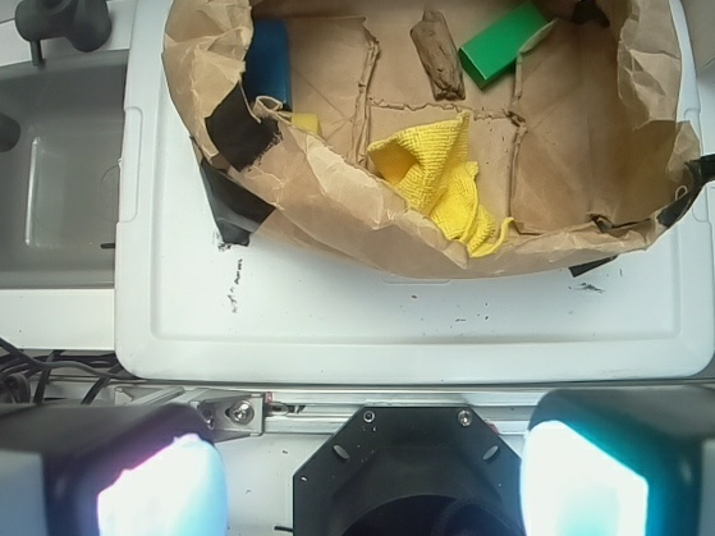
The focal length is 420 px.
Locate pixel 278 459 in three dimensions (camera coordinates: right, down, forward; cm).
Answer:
(-5.7, 13.6, 29.3)

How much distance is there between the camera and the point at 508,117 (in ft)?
0.951

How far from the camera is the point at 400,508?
0.617 feet

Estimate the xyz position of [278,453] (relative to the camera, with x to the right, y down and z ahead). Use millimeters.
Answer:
(-57, 132, 294)

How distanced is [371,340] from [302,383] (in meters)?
0.053

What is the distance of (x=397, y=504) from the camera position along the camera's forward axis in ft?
0.618

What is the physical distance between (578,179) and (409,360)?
166 millimetres

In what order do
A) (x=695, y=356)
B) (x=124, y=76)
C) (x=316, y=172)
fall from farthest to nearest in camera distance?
(x=124, y=76), (x=695, y=356), (x=316, y=172)

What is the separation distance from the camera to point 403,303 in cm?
27.9

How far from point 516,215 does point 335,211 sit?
15.4 centimetres

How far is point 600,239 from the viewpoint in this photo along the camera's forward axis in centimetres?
16.0

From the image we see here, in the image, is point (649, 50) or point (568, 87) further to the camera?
point (568, 87)

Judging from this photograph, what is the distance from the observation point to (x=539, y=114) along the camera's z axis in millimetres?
287

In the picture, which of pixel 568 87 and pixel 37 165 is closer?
pixel 568 87

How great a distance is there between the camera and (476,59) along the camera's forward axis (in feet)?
0.916

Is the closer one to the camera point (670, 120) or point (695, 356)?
point (670, 120)

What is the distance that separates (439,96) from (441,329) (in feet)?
0.520

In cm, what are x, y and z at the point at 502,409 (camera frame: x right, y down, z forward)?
(9.3, 9.1, 26.6)

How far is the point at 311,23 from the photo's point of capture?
11.54 inches

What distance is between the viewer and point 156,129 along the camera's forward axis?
293 mm

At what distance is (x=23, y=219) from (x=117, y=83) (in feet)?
0.513

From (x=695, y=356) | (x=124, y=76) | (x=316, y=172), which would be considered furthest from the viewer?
(x=124, y=76)

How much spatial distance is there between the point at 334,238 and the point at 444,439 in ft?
0.488
